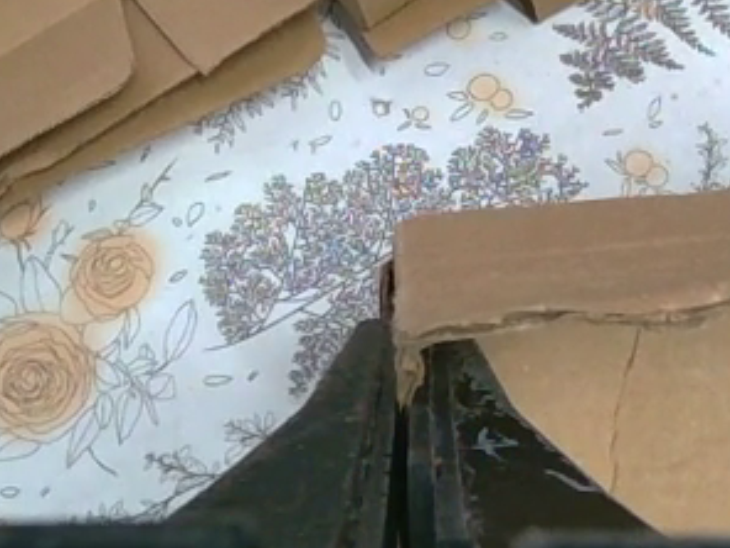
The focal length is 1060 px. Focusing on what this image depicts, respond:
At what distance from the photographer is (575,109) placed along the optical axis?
36.6 cm

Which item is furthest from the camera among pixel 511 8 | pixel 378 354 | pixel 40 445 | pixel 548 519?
pixel 511 8

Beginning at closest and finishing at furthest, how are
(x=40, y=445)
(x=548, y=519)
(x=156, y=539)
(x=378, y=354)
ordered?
(x=156, y=539) → (x=548, y=519) → (x=378, y=354) → (x=40, y=445)

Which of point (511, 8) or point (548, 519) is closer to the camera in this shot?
point (548, 519)

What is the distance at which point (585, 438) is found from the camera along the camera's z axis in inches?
5.92

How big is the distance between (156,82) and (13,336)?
95 mm

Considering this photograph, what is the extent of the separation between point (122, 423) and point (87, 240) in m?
0.062

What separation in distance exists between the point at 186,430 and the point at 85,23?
14.2 centimetres

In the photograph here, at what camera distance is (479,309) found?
13.1cm

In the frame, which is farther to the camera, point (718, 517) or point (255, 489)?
point (718, 517)

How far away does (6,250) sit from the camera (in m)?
0.362

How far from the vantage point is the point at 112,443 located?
1.134 ft

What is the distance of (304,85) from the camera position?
37.2cm

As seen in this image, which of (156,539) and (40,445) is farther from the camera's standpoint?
(40,445)

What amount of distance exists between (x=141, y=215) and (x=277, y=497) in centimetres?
28.9

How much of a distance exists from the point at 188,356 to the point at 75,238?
57mm

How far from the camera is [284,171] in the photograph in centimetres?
36.5

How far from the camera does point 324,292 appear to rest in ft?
1.162

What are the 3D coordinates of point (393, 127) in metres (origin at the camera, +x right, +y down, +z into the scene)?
(0.010, -0.051, 0.367)

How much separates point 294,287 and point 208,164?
53 millimetres

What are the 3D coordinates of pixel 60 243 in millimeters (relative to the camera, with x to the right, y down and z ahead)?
(-101, -11, 362)

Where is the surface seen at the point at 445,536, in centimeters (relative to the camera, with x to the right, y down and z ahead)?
(0.6, 1.8, 7.6)

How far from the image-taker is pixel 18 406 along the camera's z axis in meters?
0.350
